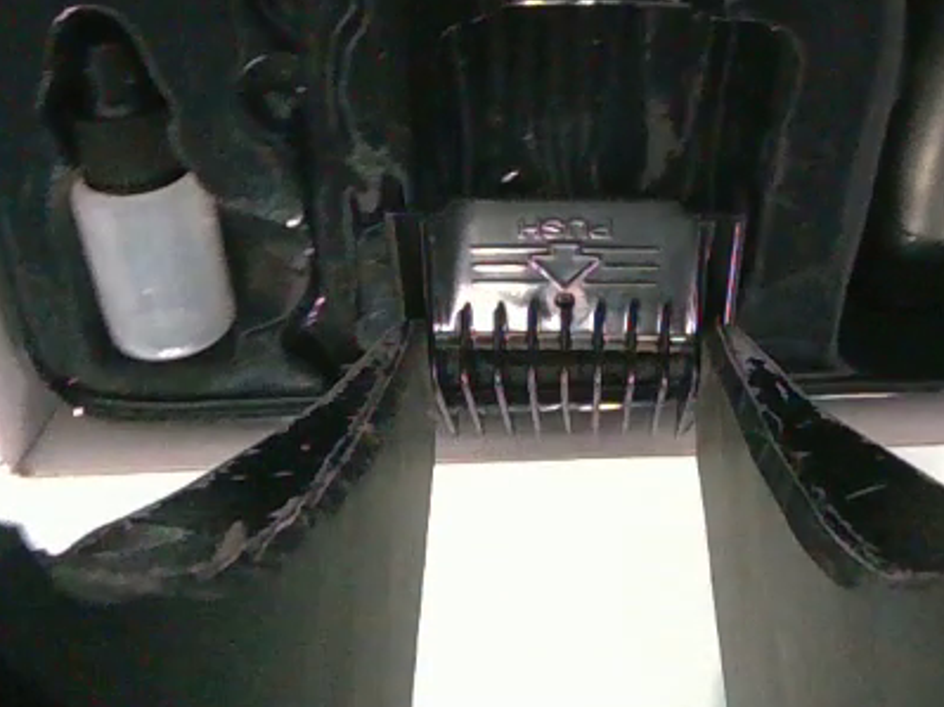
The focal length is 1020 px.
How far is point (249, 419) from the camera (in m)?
0.178
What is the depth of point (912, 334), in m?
0.188
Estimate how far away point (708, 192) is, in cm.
17.2
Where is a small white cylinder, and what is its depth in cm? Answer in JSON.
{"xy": [150, 235], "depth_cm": 16.1}
